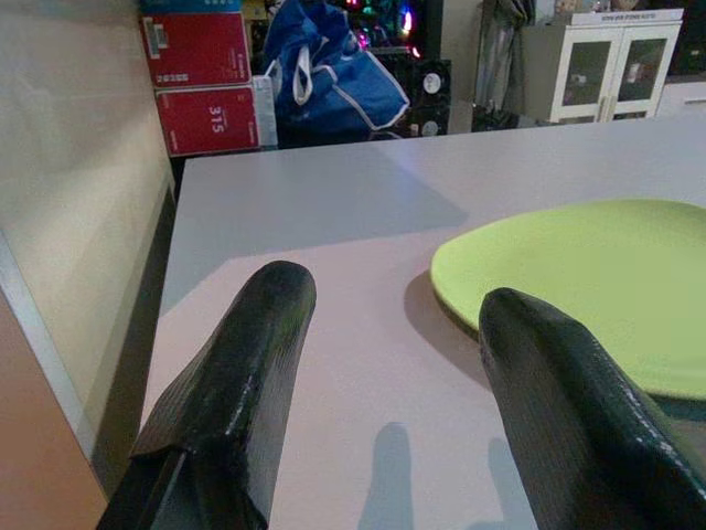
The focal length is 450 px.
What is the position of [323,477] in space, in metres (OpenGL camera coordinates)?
(-0.014, -0.092, -0.196)

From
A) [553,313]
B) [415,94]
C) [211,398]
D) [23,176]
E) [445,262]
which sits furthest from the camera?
[415,94]

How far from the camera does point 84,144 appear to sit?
330 mm

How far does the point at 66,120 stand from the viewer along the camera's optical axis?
0.302m

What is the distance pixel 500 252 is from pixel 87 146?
12.88 inches

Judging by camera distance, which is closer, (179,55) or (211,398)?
(211,398)

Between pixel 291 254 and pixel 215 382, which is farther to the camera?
pixel 291 254

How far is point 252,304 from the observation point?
0.269ft

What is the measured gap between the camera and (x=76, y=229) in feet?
0.944

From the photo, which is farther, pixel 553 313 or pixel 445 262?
pixel 445 262

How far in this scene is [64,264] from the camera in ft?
0.855

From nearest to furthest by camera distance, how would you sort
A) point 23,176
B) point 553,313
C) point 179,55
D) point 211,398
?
point 211,398, point 553,313, point 23,176, point 179,55

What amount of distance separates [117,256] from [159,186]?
282mm

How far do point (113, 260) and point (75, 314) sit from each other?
9.7 cm

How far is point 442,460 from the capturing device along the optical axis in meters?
0.201

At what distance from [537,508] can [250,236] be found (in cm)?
38.9

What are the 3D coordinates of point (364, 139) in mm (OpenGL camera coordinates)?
(16, 255, -902)

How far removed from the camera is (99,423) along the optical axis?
27.5 centimetres

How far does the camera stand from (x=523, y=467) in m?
0.083

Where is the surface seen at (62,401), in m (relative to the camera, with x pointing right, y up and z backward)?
(-0.155, -0.071, -0.235)

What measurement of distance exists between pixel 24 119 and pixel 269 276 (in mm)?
233

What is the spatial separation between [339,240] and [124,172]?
0.724 feet

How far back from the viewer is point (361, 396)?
239 millimetres
